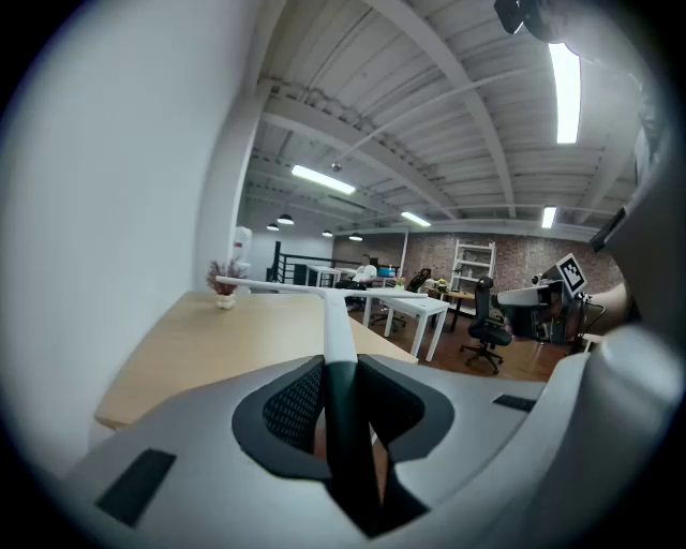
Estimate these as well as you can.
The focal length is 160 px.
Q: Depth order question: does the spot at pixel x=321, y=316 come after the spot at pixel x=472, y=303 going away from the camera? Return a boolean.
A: False
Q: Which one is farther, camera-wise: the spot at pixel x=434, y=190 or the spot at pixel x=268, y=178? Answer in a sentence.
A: Comparing how far the spot at pixel x=434, y=190 and the spot at pixel x=268, y=178 are from the camera, the farther is the spot at pixel x=268, y=178.
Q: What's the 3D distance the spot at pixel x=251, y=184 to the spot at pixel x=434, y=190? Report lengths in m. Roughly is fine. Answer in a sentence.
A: The spot at pixel x=251, y=184 and the spot at pixel x=434, y=190 sit about 5.0 m from each other.
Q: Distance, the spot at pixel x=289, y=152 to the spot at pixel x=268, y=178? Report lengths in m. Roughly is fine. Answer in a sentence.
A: Measured point to point, the spot at pixel x=289, y=152 and the spot at pixel x=268, y=178 are 1.6 m apart.
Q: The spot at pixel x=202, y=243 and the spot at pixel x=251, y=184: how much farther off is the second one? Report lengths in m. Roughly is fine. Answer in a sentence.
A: Depth-wise, the spot at pixel x=251, y=184 exceeds the spot at pixel x=202, y=243 by 3.1 m.
